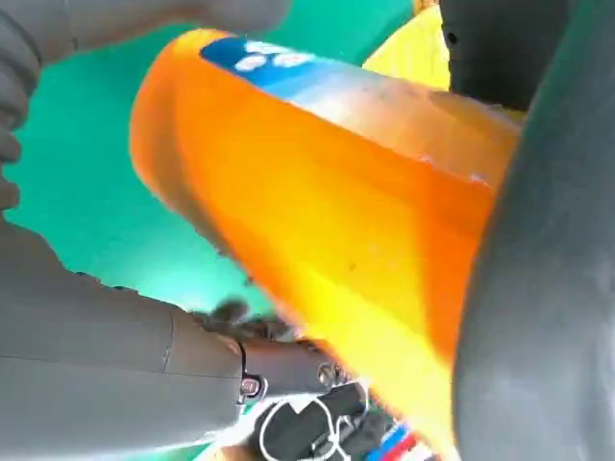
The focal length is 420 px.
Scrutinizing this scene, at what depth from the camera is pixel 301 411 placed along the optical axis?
2.464 feet

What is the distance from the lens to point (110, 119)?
10.56 inches

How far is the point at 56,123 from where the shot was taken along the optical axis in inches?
9.79

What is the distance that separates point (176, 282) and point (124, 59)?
0.720 feet

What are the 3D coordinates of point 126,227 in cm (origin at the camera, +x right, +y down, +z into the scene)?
(-14.4, -0.3, 32.6)

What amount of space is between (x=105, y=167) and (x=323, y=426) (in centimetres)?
62.9

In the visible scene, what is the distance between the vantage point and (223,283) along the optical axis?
458 mm

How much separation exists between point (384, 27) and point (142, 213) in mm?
260

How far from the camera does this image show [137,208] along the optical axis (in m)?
0.324

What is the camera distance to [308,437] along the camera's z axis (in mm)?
739

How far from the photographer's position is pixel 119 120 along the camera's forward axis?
0.272 m

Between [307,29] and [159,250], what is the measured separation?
0.722ft

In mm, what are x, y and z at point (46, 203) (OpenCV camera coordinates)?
(-175, -18, 274)

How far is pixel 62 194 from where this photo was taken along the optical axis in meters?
0.277

